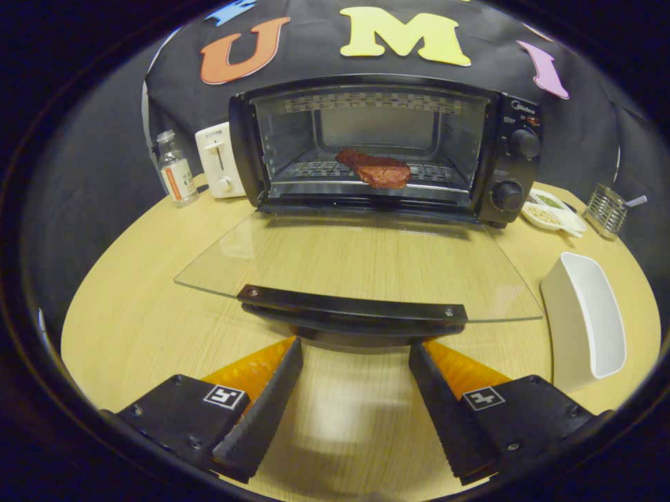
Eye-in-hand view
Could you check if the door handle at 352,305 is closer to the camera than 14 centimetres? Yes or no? Yes
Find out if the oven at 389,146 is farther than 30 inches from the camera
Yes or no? No
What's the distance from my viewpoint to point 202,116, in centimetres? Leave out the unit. 48.1
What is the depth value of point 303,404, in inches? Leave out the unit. 4.2
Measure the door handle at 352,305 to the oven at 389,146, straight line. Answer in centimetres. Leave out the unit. 38.7
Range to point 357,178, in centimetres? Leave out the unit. 25.8
